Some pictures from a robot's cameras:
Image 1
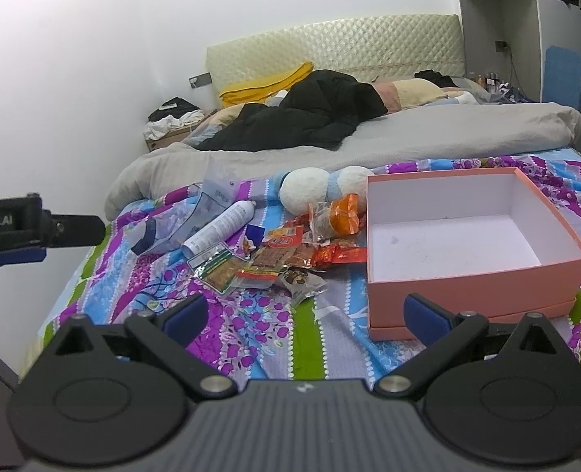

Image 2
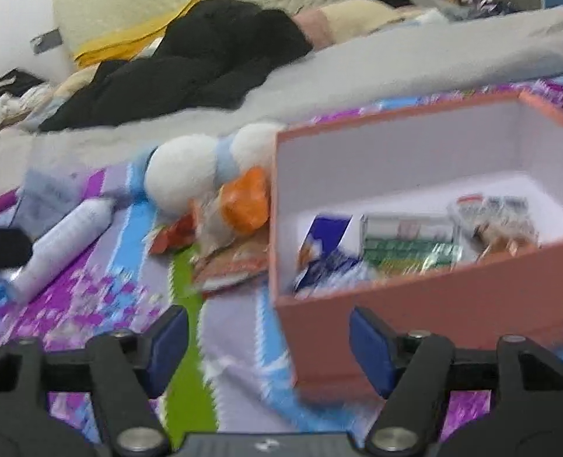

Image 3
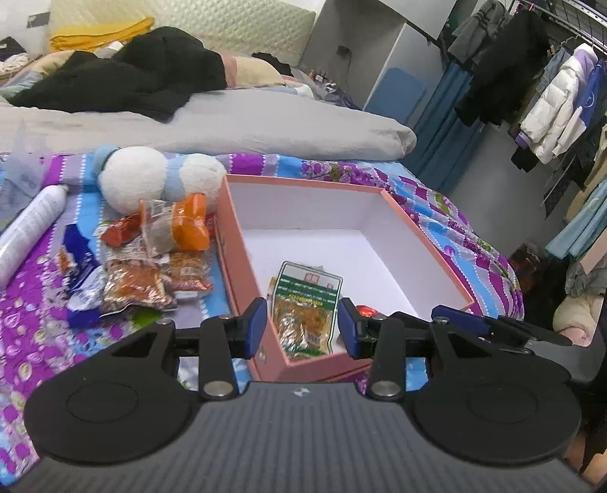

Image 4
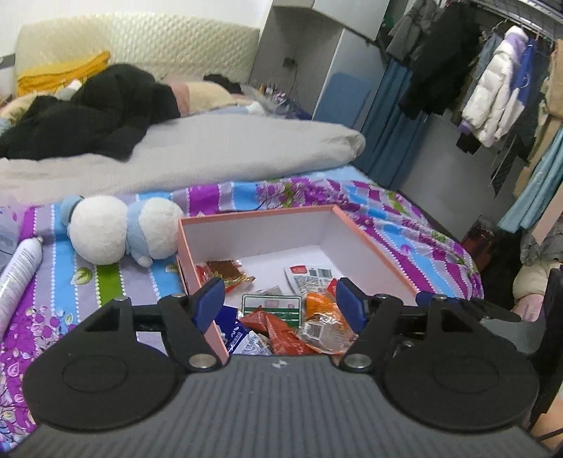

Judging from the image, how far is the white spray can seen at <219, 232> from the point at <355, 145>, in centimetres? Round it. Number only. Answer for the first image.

51

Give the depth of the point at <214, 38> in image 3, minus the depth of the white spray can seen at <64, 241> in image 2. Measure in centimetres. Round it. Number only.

86

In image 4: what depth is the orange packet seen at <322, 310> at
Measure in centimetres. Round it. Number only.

40

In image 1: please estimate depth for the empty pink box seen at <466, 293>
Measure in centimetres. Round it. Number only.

33

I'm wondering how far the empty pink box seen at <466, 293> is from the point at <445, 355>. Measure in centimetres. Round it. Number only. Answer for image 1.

33

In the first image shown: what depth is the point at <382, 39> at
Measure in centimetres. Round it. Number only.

168

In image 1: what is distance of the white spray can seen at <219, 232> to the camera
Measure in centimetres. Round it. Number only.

70

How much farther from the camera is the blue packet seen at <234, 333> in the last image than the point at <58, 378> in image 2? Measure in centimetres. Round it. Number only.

28

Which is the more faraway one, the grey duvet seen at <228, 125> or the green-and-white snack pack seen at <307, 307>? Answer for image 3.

grey duvet

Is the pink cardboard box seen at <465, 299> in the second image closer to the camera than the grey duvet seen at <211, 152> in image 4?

Yes.

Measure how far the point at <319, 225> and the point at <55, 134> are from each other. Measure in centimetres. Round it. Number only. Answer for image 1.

131

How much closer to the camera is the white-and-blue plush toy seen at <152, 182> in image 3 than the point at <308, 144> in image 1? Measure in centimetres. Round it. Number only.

56

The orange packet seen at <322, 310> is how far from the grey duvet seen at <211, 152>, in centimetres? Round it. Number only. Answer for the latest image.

55

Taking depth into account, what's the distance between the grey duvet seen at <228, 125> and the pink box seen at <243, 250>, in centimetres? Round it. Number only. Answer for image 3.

49

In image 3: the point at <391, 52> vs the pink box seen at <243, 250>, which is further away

point at <391, 52>

